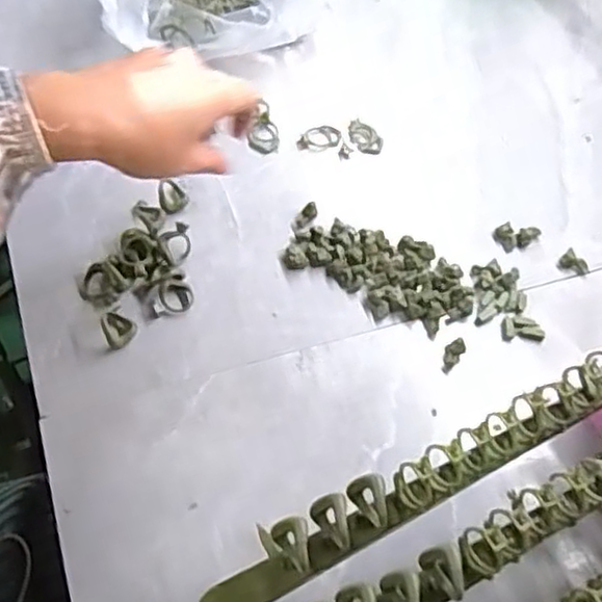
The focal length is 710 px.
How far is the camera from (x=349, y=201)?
1.808 feet

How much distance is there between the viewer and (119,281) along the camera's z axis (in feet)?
1.576

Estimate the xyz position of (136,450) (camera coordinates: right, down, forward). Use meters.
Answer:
(-0.099, 0.089, 0.420)

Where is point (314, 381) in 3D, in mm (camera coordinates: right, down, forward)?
(8, 51, 460)

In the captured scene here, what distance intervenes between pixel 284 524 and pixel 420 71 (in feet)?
1.513

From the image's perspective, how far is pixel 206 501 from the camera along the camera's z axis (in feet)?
1.346

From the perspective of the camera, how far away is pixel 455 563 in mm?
321

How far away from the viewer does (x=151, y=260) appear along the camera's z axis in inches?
19.28

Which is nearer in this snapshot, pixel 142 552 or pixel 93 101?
pixel 93 101

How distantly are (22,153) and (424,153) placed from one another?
1.152 ft

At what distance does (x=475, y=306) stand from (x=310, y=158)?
0.587 ft

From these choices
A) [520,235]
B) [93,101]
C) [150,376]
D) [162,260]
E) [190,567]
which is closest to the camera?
[93,101]

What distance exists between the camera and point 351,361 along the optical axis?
47.3 cm

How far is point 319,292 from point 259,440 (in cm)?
12.0

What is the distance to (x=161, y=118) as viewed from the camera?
1.241 ft

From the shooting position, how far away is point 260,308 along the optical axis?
1.598 feet

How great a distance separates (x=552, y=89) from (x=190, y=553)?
0.508 meters

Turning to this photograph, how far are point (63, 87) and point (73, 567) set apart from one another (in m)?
0.252

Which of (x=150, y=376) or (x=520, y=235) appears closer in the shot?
(x=150, y=376)

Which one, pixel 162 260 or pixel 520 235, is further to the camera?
pixel 520 235

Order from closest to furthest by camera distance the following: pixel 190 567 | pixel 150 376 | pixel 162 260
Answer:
1. pixel 190 567
2. pixel 150 376
3. pixel 162 260

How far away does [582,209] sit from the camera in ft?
1.882

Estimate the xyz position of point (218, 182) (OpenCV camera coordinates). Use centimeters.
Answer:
(-6.5, -9.2, 54.9)
